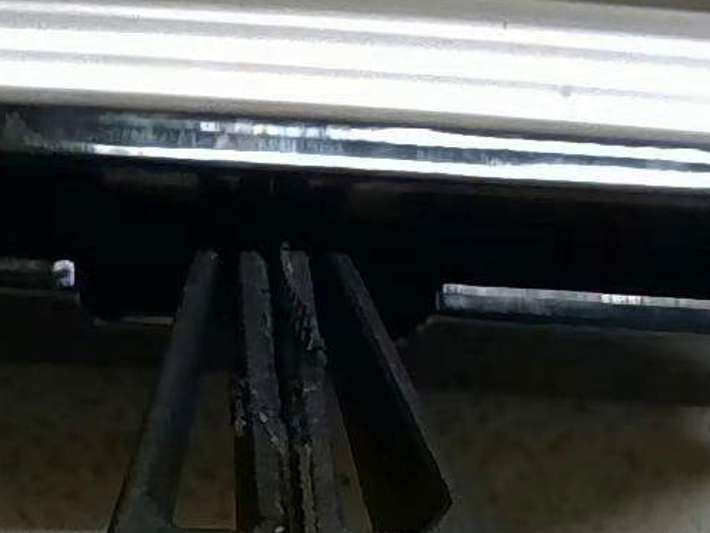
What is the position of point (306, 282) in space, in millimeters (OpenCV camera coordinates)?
(-6, 2, 115)

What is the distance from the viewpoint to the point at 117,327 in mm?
126

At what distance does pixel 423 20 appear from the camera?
0.387 ft

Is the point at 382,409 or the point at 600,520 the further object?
the point at 600,520

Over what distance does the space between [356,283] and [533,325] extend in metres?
0.023

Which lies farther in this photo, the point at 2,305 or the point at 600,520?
the point at 600,520

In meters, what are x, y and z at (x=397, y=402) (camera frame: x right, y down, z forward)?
(0.004, 0.015, 0.101)

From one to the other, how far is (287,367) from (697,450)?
10.6 centimetres

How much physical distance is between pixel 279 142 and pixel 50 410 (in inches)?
3.10

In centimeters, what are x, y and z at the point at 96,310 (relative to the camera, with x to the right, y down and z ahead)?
(-3.5, 0.6, 12.2)

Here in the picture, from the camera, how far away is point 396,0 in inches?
4.66

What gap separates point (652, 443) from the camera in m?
0.179

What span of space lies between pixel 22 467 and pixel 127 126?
78 millimetres

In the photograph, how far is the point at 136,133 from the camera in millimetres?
105

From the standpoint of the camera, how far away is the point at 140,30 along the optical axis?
4.39 inches

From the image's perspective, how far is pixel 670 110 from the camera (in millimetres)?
120

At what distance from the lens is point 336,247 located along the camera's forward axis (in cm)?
12.2

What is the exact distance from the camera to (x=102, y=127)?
10.4cm

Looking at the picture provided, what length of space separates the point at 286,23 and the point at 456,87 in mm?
22

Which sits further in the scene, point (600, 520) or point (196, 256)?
point (600, 520)
